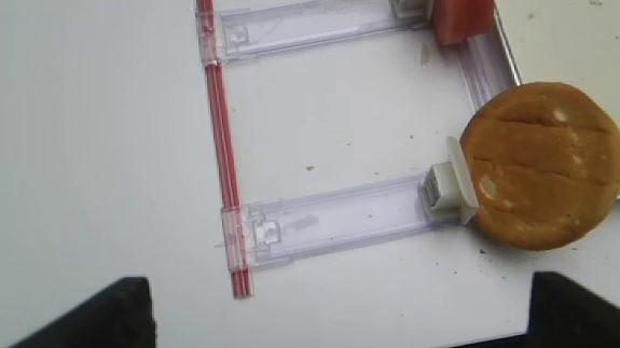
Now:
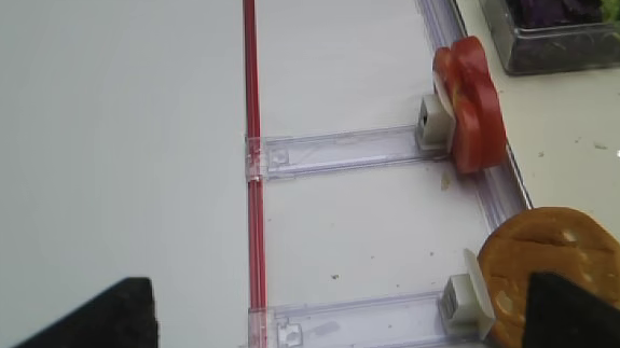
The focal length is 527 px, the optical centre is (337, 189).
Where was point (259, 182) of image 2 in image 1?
[217, 66]
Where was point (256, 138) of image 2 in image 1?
[208, 13]
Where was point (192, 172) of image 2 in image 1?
[140, 58]
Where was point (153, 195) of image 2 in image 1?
[100, 87]
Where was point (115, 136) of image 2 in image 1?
[45, 18]
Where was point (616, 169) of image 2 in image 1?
[610, 29]
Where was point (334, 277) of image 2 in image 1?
[309, 168]
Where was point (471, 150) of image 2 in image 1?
[455, 18]
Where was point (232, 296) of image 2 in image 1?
[202, 195]
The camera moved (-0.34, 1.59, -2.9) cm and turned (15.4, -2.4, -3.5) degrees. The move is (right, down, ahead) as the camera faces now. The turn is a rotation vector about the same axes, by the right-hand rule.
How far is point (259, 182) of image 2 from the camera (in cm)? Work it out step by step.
In image 1: (217, 66)
Lens distortion: small
With the camera's turn undone = (217, 66) rotated by (-15.4, 2.4, 3.5) degrees = (246, 204)
Parallax in y = 204 - 182 = 22 px
Pixels from centre = 204 - 189 = 15 px
Depth = (focal length * move down - pixels from centre * move ahead) / parallax = (527 * 1.59 - 15 * (-2.9)) / 22 = (837.93 - (-43.5)) / 22 = 881.43 / 22 = 40.1 cm
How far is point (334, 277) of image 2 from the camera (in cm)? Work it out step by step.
In image 1: (309, 168)
Lens distortion: small
With the camera's turn undone = (309, 168) rotated by (-15.4, 2.4, 3.5) degrees = (328, 311)
Parallax in y = 311 - 277 = 34 px
Pixels from centre = 311 - 189 = 122 px
Depth = (focal length * move down - pixels from centre * move ahead) / parallax = (527 * 1.59 - 122 * (-2.9)) / 34 = (837.93 - (-353.8)) / 34 = 1191.73 / 34 = 35.1 cm
